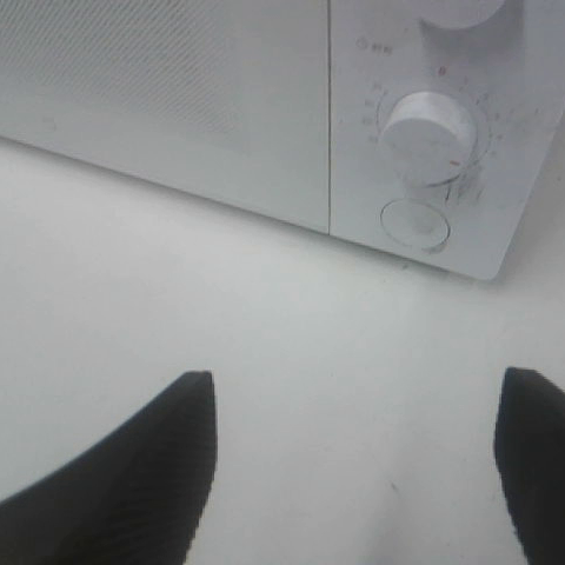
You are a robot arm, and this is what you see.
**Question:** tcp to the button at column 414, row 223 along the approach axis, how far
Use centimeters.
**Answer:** about 18.1 cm

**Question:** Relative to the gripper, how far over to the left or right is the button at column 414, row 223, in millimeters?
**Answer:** right by 33 mm

